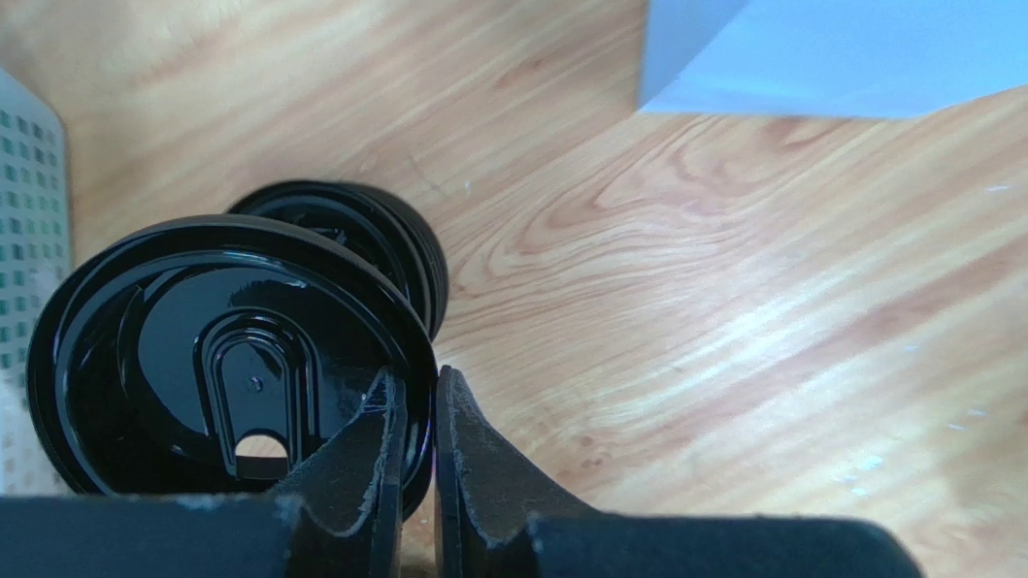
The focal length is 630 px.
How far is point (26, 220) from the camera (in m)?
0.260
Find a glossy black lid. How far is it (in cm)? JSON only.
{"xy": [219, 335], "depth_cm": 15.2}
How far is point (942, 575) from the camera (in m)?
0.283
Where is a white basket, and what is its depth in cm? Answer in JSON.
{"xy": [0, 162], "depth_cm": 24.0}
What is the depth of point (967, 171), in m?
0.266
